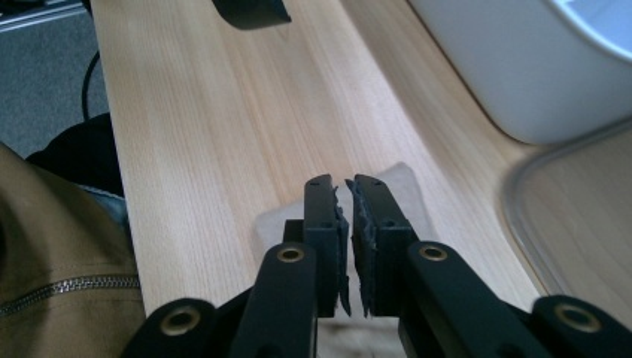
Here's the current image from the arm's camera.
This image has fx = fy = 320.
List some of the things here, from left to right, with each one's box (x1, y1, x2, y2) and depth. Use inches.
- brown bag: [0, 143, 145, 357], 7.2 in
- black plastic part: [230, 243, 317, 358], 2.1 in
- gray cloth: [253, 163, 437, 358], 6.3 in
- black plastic part: [347, 175, 417, 316], 2.9 in
- black plastic part: [405, 242, 550, 358], 2.1 in
- white plastic bin: [410, 0, 632, 143], 5.9 in
- clear plastic lid: [504, 122, 632, 328], 7.2 in
- black plastic part: [529, 295, 632, 358], 2.1 in

